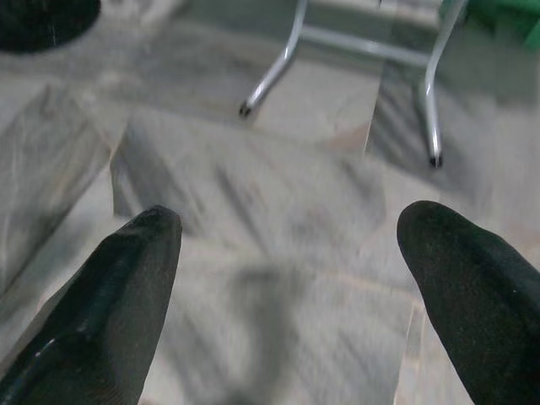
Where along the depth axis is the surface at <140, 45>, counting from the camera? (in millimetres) approximately 1020 mm
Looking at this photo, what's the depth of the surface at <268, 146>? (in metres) approximately 0.863 m
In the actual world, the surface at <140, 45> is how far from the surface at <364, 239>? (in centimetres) approximately 84.6 cm
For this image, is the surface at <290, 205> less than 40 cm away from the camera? no
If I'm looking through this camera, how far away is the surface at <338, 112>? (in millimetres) approximately 911 mm
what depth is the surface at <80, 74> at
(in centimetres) approximately 96.2 cm
